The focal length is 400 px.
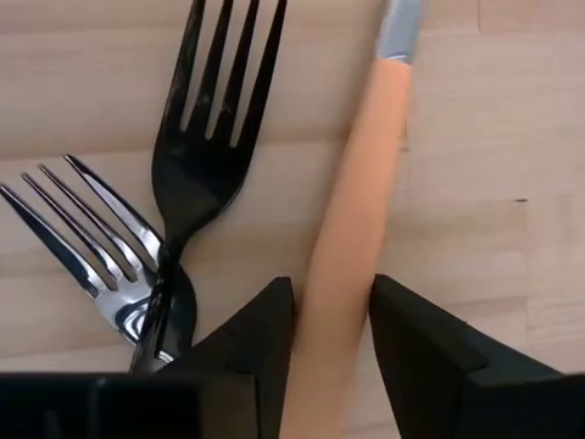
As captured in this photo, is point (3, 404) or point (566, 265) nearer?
point (3, 404)

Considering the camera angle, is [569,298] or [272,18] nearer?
[272,18]

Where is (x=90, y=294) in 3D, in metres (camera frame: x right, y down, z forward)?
(-0.052, 0.019, 0.101)

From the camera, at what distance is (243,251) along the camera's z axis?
0.105 meters

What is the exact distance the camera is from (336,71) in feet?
0.331

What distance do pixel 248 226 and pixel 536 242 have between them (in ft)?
0.278

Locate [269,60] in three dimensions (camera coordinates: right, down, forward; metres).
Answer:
(-0.006, -0.040, 0.098)

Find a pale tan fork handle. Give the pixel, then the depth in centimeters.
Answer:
[355, 183], 9.5 centimeters

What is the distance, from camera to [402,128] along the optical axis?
10.4cm

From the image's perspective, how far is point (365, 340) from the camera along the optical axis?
10.8 centimetres

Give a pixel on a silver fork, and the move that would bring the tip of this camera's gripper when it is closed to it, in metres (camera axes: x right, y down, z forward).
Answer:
(127, 301), offset (-0.055, 0.002, -0.007)

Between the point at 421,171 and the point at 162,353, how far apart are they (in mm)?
85

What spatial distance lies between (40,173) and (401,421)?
10.2 centimetres

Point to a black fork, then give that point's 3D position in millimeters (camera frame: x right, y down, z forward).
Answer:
[202, 134], at (-22, -21, 97)

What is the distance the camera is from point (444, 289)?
0.371 ft

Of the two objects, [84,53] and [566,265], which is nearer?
[84,53]

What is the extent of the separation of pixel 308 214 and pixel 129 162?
4.7 centimetres

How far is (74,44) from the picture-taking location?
0.307 ft

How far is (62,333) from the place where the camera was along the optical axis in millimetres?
102

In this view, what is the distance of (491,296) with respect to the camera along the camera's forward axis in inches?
4.53
